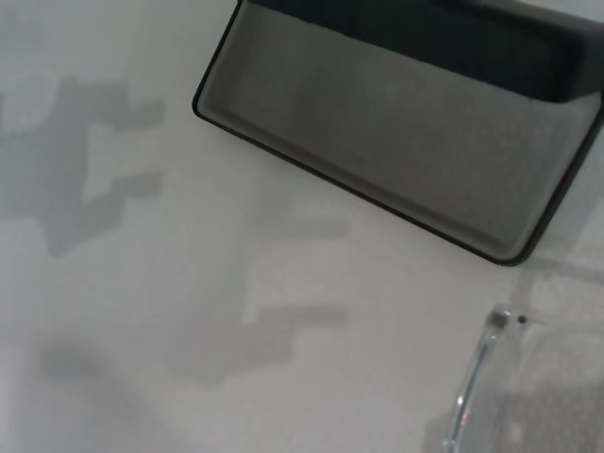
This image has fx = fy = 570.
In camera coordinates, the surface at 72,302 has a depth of 28.8 cm.
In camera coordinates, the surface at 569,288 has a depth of 18.3 cm.
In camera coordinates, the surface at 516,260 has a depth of 18.9 cm.
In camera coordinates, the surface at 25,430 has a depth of 28.7 cm.
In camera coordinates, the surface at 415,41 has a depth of 14.2 cm.
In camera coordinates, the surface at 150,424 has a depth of 25.0 cm.
